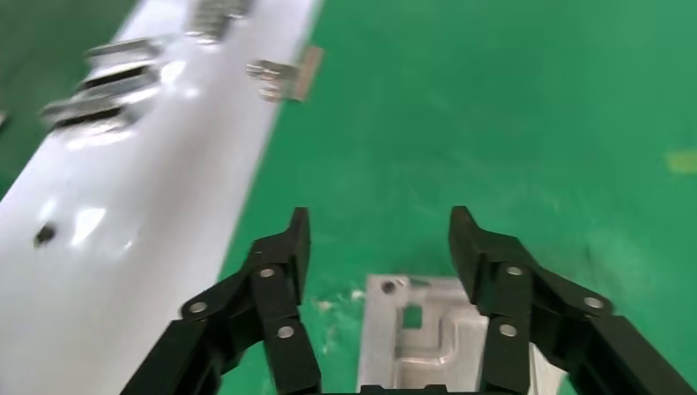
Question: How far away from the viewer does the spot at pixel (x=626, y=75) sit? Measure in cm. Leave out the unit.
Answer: 29.4

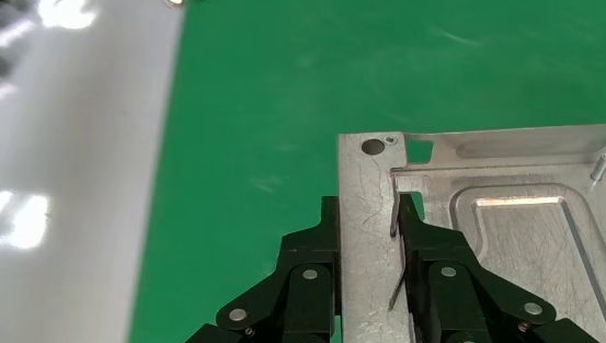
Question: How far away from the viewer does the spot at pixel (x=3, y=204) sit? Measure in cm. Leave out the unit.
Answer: 50.8

